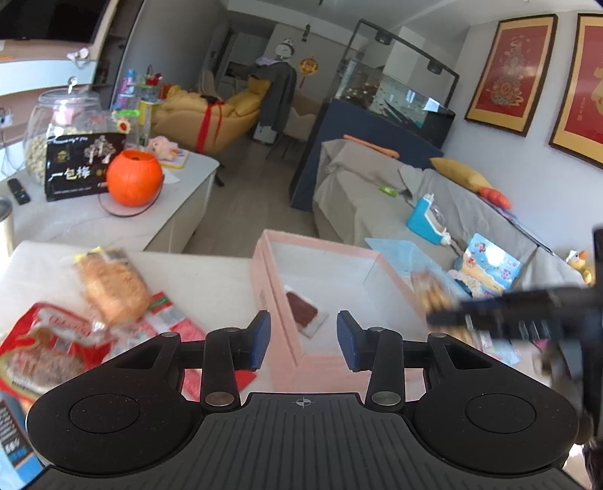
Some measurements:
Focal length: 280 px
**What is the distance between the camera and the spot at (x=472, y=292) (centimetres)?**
77.5

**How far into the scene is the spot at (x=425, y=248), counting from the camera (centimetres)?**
104.8

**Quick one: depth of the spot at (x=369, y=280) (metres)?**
0.455

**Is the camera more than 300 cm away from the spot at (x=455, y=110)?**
no

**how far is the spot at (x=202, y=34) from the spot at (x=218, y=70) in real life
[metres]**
1.494

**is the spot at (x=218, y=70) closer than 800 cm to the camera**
yes

